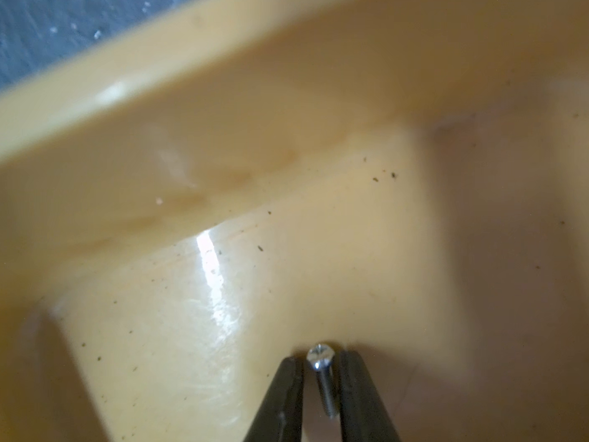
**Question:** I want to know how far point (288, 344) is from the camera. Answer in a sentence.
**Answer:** It's 0.097 m away.

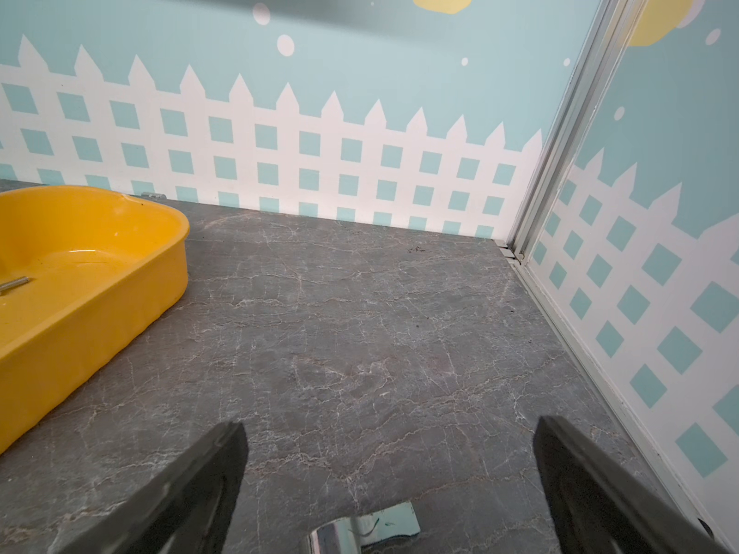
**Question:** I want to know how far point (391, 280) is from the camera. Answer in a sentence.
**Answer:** It's 0.371 m away.

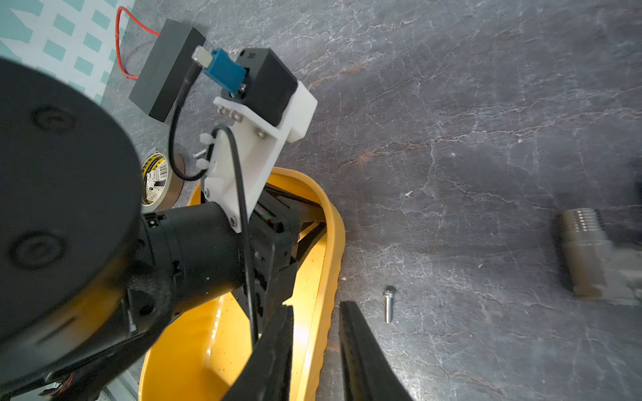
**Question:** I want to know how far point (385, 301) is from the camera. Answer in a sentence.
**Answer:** It's 0.193 m away.

